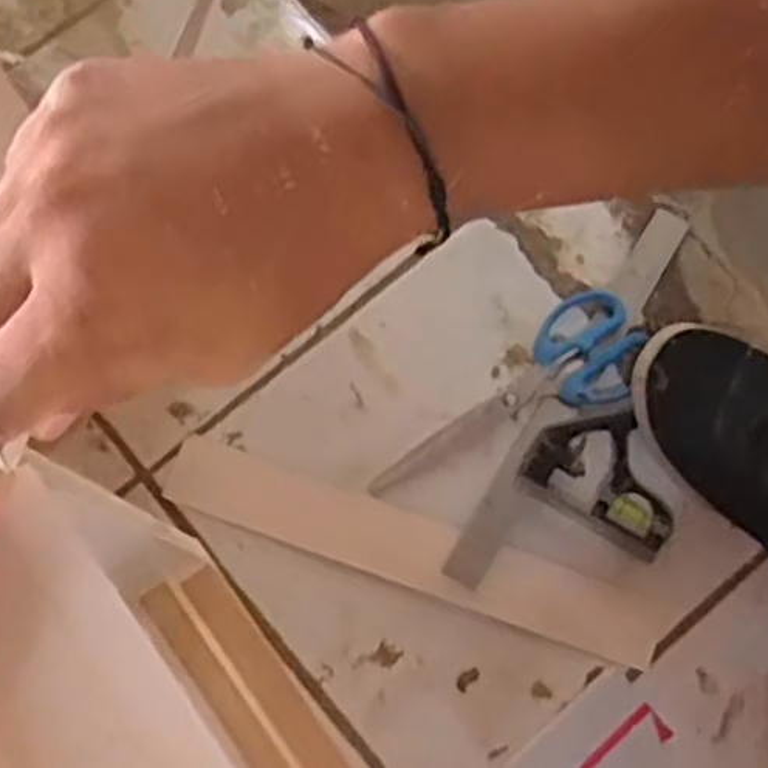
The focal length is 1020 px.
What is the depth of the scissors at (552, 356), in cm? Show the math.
Edges: (377, 495), (595, 289)
Real size across the view ≈ 19.8 cm
Size in the image = √((595 − 377)² + (495 − 289)²) = 300 px
Distance from the camera = focal length × real size / size in the image = 1020 × 19.8 / 300 = 67.3 cm
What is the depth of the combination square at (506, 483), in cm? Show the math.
Edges: (670, 210), (453, 579)
Real size across the view ≈ 28.3 cm
Size in the image = √((670 − 453)² + (579 − 210)²) = 428 px
Distance from the camera = focal length × real size / size in the image = 1020 × 28.3 / 428 = 67.4 cm
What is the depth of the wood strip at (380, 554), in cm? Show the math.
Edges: (171, 463), (655, 638)
Real size across the view ≈ 33.3 cm
Size in the image = √((655 − 171)² + (638 − 463)²) = 515 px
Distance from the camera = focal length × real size / size in the image = 1020 × 33.3 / 515 = 66.0 cm
